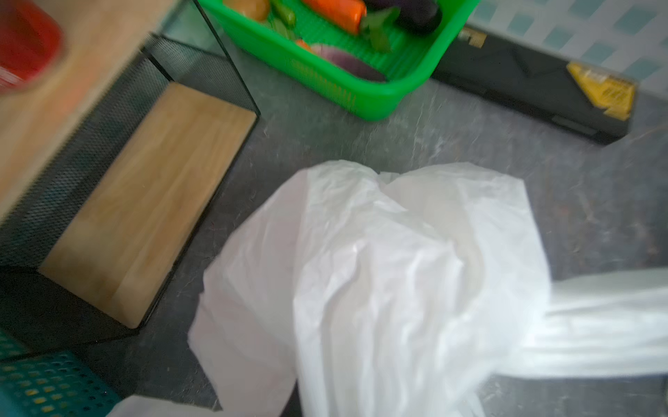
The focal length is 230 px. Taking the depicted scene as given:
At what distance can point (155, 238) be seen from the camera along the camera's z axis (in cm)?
29.0

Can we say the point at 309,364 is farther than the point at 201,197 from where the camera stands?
No

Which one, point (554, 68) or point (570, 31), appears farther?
point (570, 31)

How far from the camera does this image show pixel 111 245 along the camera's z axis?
0.290 metres

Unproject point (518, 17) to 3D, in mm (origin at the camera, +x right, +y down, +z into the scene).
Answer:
(297, -283, 383)

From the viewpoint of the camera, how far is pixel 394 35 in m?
0.370

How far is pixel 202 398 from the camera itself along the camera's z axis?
0.812ft

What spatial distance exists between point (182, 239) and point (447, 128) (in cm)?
37.5

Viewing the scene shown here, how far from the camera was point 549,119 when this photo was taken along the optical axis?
1.028 feet

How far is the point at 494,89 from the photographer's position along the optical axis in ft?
1.043

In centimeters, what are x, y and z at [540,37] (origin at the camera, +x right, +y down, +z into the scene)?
(33.6, -25.6, 38.6)

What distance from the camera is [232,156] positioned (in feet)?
1.054

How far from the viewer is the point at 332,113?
1.127 feet

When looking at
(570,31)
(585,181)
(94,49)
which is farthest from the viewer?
(570,31)

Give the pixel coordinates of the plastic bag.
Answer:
[379,270]

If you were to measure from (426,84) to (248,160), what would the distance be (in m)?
0.281

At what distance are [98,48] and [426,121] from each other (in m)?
0.342

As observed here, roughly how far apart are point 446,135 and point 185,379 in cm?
41.9
